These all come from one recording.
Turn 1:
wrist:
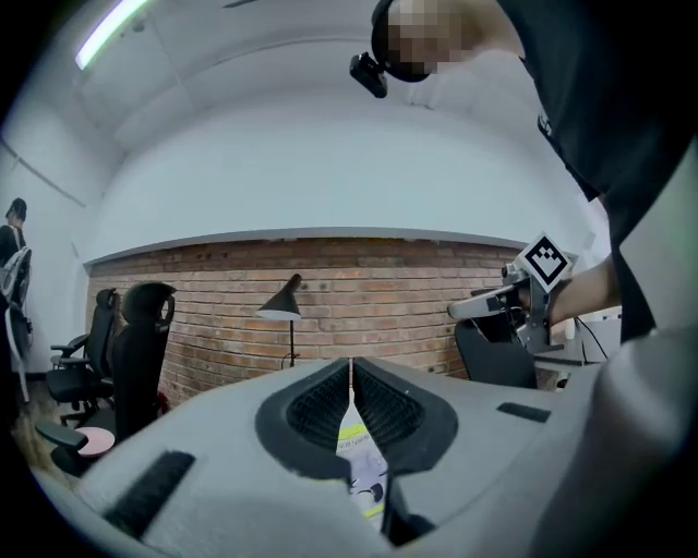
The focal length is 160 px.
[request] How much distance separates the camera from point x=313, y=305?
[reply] roughly 29.0 inches
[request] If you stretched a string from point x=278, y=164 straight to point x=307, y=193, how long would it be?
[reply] roughly 11.7 inches
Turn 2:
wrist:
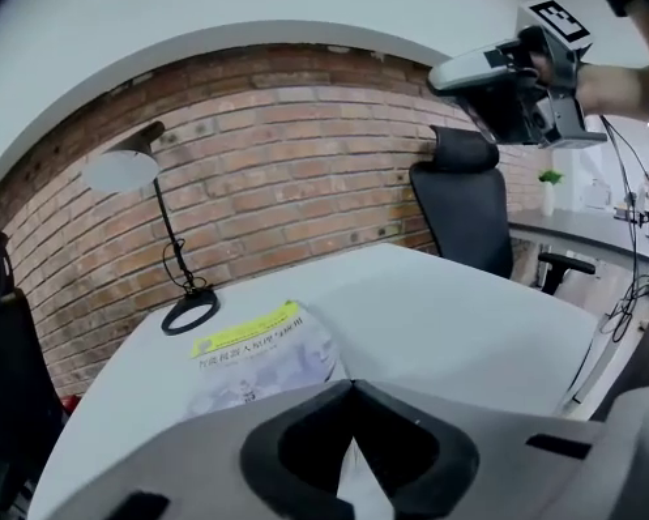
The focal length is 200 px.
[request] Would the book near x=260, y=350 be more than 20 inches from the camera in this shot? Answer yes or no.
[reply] no
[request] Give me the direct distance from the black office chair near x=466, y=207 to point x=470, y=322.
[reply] roughly 22.8 inches
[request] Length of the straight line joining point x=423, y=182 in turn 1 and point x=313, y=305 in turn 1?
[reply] roughly 33.5 inches
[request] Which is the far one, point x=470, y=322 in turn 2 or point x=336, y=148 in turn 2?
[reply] point x=336, y=148 in turn 2
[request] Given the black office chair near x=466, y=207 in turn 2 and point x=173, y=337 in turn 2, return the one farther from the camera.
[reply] the black office chair near x=466, y=207 in turn 2
